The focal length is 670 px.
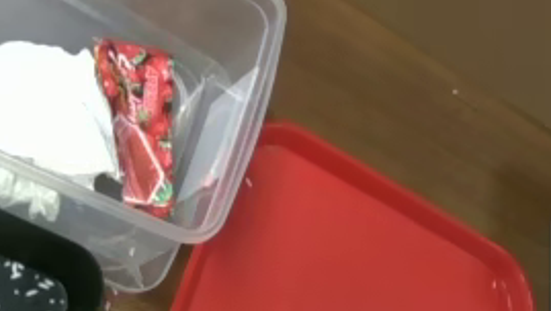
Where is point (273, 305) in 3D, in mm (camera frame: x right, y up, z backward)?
(-1, -103, -447)

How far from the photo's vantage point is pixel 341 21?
598 mm

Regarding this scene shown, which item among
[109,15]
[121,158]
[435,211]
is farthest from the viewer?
[435,211]

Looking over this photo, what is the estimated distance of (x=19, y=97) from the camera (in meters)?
0.393

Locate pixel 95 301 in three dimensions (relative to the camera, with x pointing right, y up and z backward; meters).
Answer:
(-0.099, -0.080, -0.361)

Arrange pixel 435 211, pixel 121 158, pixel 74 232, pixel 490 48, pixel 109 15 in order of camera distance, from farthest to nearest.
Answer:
pixel 490 48 → pixel 435 211 → pixel 109 15 → pixel 121 158 → pixel 74 232

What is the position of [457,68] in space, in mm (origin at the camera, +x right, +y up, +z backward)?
(177, 84, -650)

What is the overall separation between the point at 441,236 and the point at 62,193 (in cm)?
33.9

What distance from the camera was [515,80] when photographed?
650 millimetres

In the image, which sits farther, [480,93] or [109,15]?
[480,93]

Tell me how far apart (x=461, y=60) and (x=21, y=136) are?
1.386 ft

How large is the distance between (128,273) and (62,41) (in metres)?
0.165

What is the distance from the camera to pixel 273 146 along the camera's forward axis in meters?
0.501

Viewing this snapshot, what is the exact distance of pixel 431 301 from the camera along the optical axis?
0.517 metres

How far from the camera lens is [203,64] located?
489 mm

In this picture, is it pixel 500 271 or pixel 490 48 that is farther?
pixel 490 48

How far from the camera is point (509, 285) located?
0.560 meters

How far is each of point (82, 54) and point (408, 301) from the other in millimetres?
296

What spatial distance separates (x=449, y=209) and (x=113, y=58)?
12.00 inches

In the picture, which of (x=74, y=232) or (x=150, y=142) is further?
(x=150, y=142)

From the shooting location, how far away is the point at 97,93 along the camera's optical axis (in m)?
0.422

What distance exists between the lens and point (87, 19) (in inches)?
18.43

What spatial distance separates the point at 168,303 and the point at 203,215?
0.096 metres
